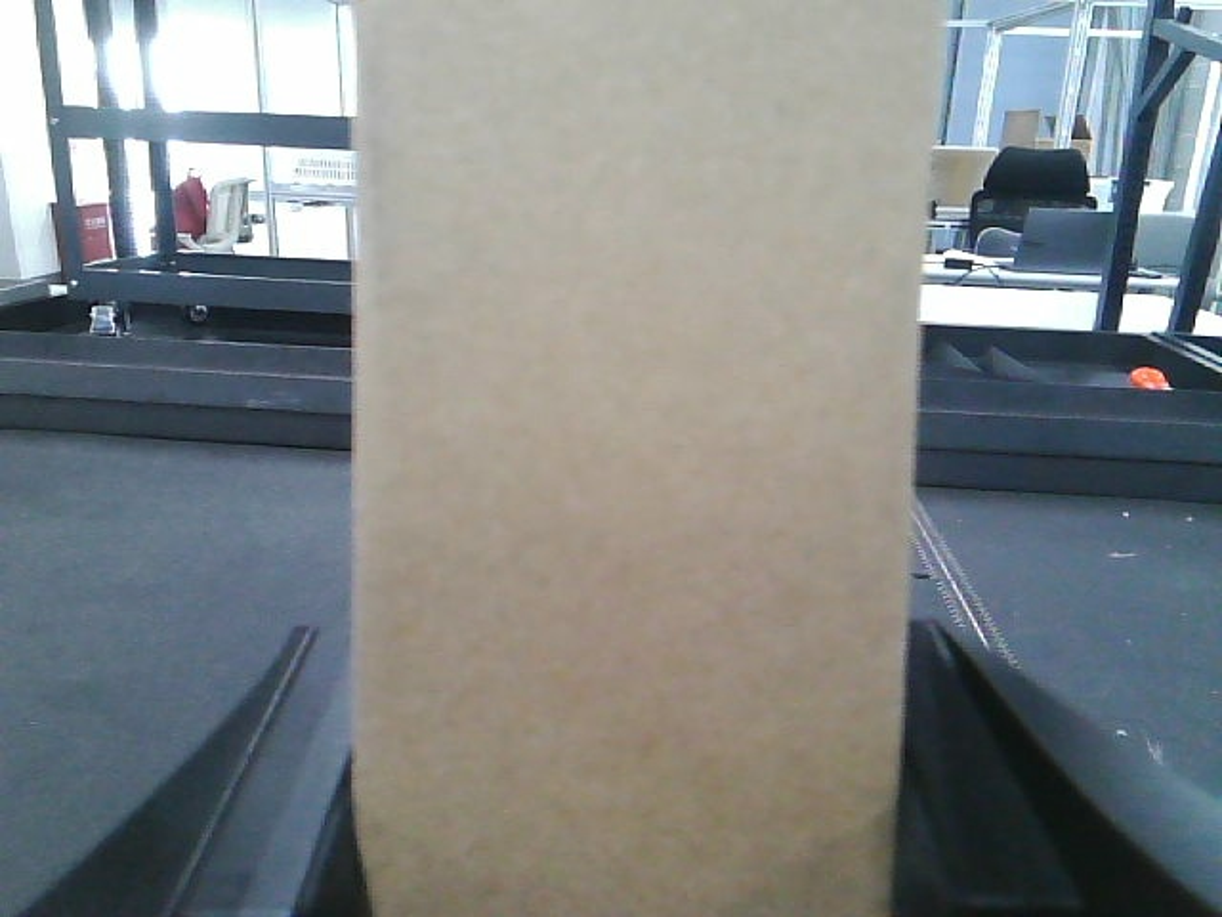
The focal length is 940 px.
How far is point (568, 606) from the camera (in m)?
0.087
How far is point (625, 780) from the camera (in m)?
0.089
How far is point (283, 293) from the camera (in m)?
1.577
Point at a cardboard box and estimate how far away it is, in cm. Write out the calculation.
Position in the image: (631, 423)
Edge pixels: (354, 458), (911, 458)
Size in pixels = 911 − 354 = 557 px
Actual size ≈ 5.1 cm
Distance from the camera = focal length × actual size ÷ size in pixels = 940 × 5.1 ÷ 557 = 8.6 cm
